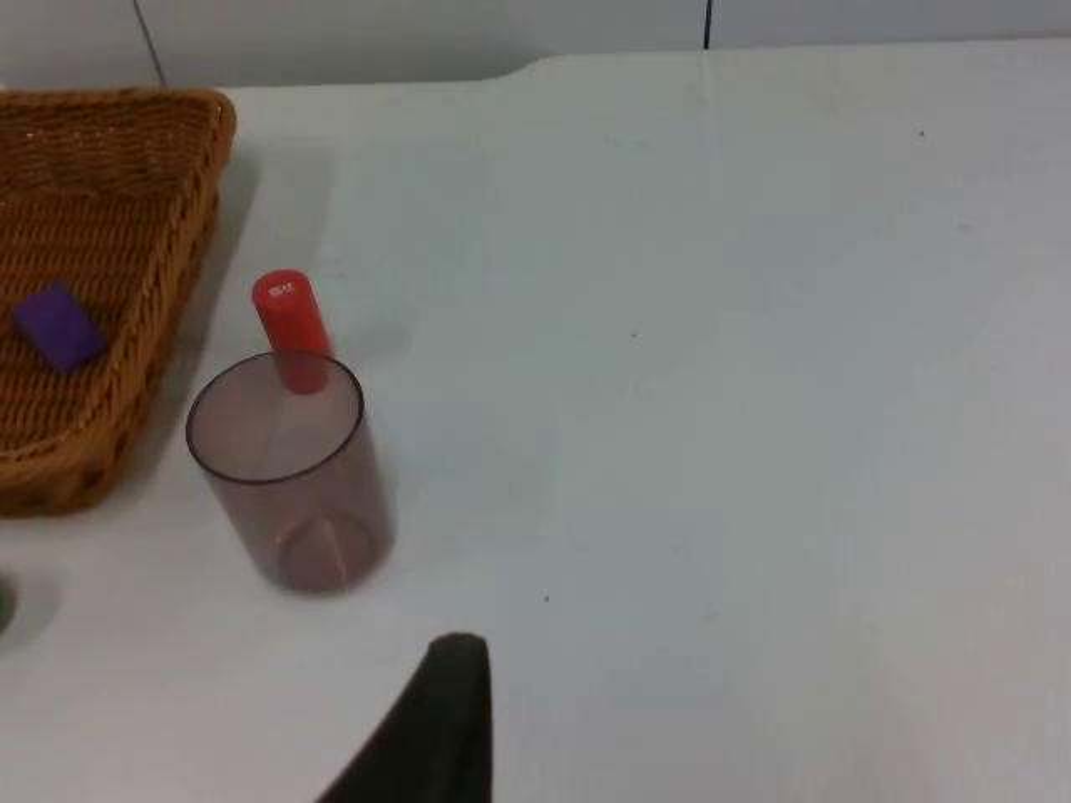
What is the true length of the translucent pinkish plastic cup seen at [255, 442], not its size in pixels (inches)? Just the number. 4.2
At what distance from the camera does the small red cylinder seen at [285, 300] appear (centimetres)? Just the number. 50.0
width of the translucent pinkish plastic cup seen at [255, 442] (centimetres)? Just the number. 6.2
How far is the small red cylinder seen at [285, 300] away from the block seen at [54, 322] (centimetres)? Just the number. 13.4
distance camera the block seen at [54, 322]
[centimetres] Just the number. 53.6
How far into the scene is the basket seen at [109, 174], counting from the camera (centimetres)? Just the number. 64.6
